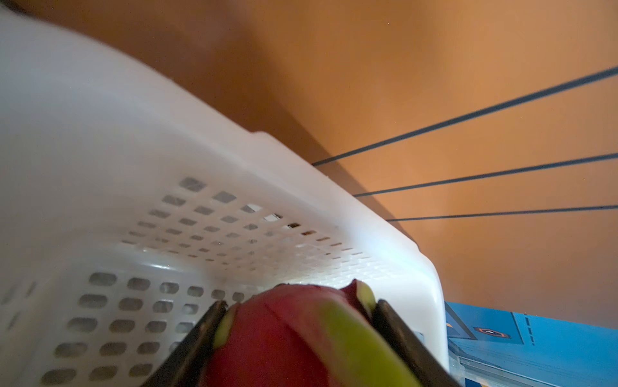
gripper has to go left to reach the white perforated basket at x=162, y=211? Answer: yes
Forward distance along the approach axis, fingertips to the white perforated basket? Tell me briefly. Answer: Something like 0.005 metres.
